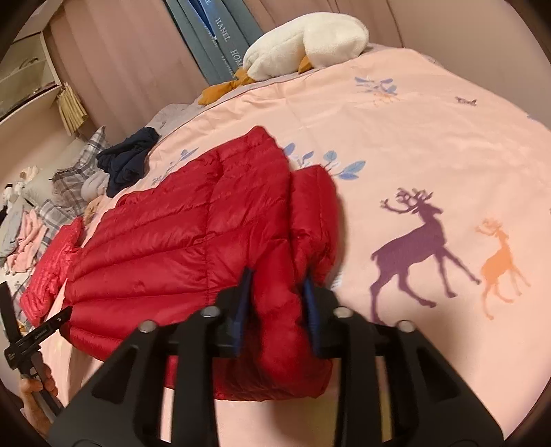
Next, the distance between the white plush goose seen at (x=303, y=41) and the spot at pixel (x=322, y=192). Use cm.
roughly 67 cm

Please tell me whether the spot at pixel (x=375, y=238) or the spot at pixel (x=269, y=88) is farther from the camera.
the spot at pixel (x=269, y=88)

distance camera the white plush goose seen at (x=303, y=41)
Use cm.
roughly 51 cm

Estimate the camera's range to the spot at pixel (x=353, y=174). Use cm.
roughly 22 cm

Give me the range from the camera to the spot at pixel (x=154, y=229). Use cm.
roughly 16 cm

quick q: the spot at pixel (x=103, y=276) farther from cam than the spot at pixel (x=206, y=65)? Yes or no?
no

Depth to the spot at pixel (x=322, y=192), please. Use cm.
roughly 16 cm

How far do you reckon the spot at pixel (x=103, y=276) is from the spot at pixel (x=154, y=229)? Use cm.
roughly 7 cm

